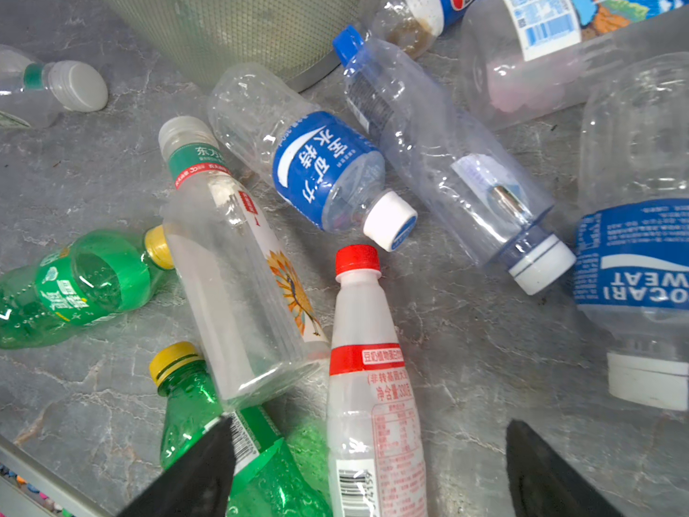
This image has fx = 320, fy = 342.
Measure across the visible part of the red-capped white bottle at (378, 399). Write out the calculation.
Physical size ~ 4.7 cm
Edges: (327, 404), (412, 396)
Size in the image = sqrt((412 - 327)**2 + (404 - 396)**2) = 85 px
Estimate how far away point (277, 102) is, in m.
0.206
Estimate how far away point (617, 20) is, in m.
0.162
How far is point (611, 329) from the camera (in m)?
0.165
